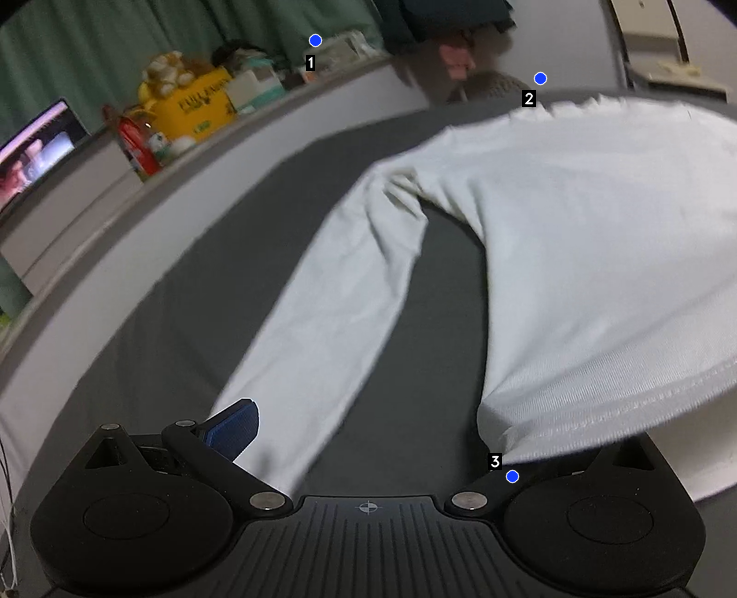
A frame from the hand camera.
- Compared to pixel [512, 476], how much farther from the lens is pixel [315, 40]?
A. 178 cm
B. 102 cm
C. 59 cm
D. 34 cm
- B
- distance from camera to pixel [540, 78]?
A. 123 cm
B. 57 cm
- A
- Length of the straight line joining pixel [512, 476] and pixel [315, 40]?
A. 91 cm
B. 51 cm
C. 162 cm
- C
